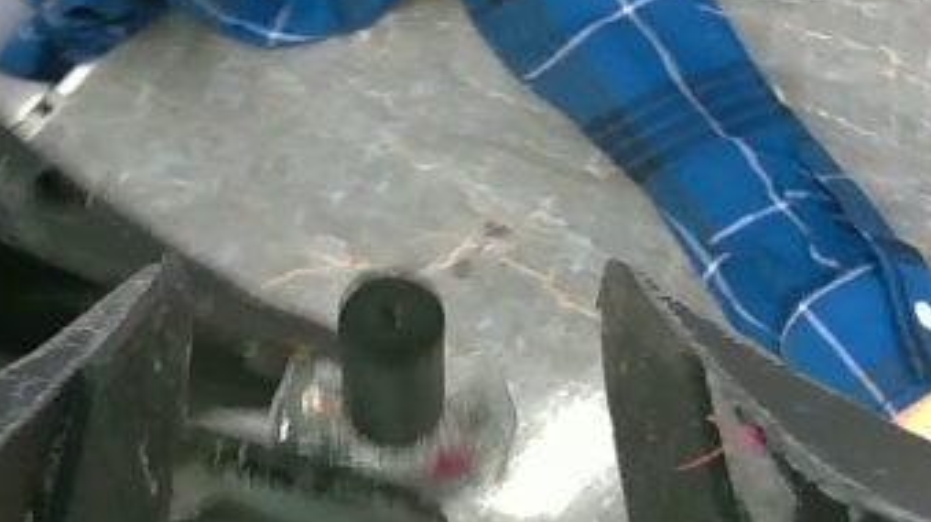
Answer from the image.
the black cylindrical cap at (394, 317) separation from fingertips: 6 millimetres
